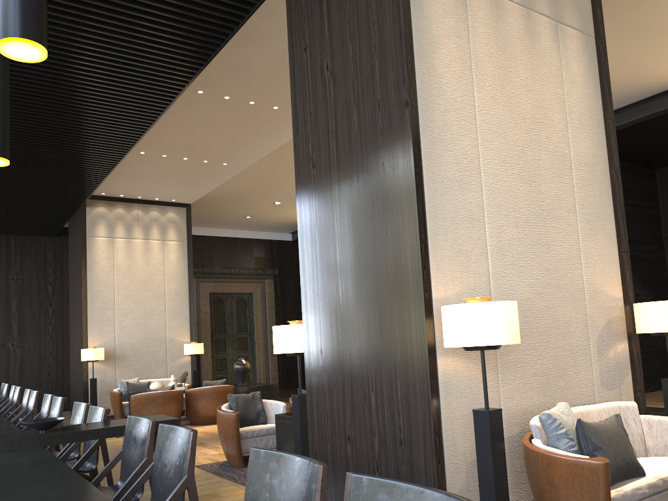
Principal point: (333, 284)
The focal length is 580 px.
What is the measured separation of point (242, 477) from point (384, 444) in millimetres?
2336

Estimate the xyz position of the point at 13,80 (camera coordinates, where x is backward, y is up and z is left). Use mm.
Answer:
(-5743, 2030, 3188)

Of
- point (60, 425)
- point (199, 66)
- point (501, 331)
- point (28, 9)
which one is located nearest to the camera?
point (28, 9)

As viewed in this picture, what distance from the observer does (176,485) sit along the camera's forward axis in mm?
2531

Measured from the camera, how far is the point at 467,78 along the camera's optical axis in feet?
11.6

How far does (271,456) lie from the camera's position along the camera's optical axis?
192 cm

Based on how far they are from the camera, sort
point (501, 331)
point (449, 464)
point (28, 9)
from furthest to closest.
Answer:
1. point (449, 464)
2. point (501, 331)
3. point (28, 9)

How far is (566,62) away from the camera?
13.7 feet

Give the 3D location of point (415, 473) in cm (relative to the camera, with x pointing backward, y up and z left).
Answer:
(-313, -103, -44)

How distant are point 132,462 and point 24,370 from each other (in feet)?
36.0

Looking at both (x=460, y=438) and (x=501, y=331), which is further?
(x=460, y=438)

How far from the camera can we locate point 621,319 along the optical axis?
419 cm

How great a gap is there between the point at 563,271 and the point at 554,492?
1593mm

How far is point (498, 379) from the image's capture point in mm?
3391

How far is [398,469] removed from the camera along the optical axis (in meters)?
3.25

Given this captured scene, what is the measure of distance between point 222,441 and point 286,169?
20.0ft

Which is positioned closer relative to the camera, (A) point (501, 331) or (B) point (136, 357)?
(A) point (501, 331)

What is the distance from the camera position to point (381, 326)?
11.1 feet

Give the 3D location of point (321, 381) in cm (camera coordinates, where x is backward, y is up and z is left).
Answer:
(-391, -66, 9)

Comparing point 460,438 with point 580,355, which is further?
point 580,355

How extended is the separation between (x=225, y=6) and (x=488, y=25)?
2.21 m

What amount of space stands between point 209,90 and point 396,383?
4.84 metres

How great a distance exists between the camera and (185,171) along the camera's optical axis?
31.8 feet
